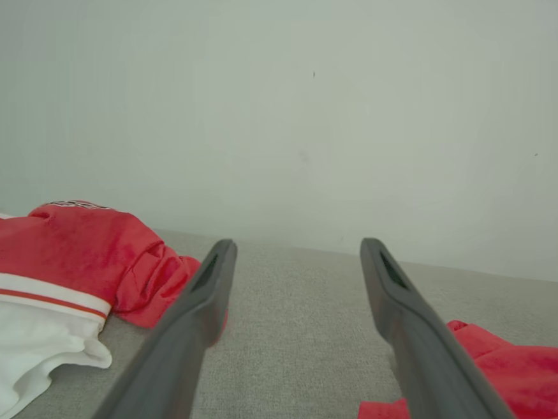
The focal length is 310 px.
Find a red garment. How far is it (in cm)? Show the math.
Pixel: (74, 259)
Edge pixels: (35, 305), (46, 204)
Size in the image = √((46 − 35)² + (305 − 204)²) = 102 px
Actual size ≈ 7.1 cm
Depth = focal length × actual size ÷ size in the image = 310 × 7.1 ÷ 102 = 21.6 cm
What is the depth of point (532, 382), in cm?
20.5
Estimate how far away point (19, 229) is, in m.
0.20
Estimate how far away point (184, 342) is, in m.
0.07
